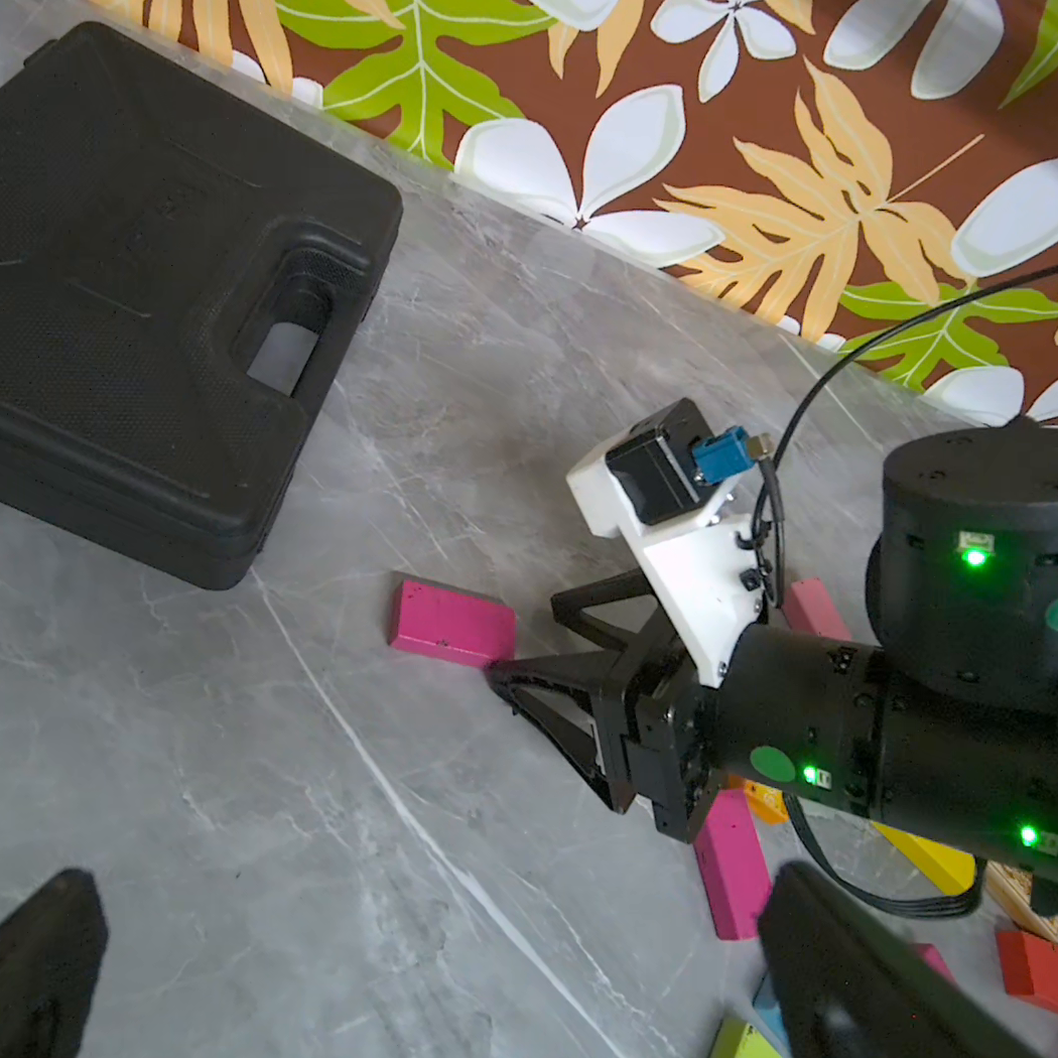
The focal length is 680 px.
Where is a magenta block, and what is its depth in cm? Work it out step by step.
Position in the image: (450, 626)
Edges: (394, 611), (515, 642)
Size in pixels = √((515 - 394)² + (642 - 611)²) = 125 px
Real size ≈ 6.2 cm
Distance from the camera = focal length × real size / size in pixels = 680 × 6.2 / 125 = 33.7 cm
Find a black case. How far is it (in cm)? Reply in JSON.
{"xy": [21, 323], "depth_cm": 25.6}
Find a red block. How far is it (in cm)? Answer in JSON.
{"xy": [1055, 978], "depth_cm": 36.2}
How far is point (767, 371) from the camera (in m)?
0.549
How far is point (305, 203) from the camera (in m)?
0.342
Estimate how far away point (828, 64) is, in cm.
45.8
